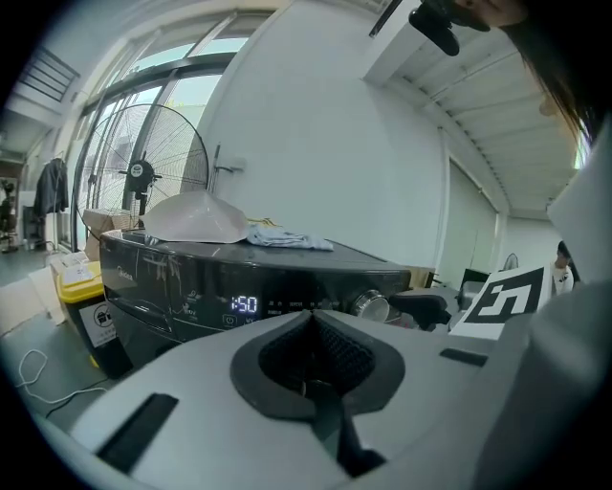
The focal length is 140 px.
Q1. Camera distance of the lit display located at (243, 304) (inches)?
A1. Around 6.3in.

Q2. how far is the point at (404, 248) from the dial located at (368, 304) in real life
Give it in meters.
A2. It's about 1.242m.

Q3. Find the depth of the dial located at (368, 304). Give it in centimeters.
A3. 18.2cm from the camera.

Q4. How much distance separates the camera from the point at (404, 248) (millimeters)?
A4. It's 1151mm away.

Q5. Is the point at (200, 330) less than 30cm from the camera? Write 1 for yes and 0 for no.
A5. 1

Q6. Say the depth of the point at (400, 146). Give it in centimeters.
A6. 99.9cm.

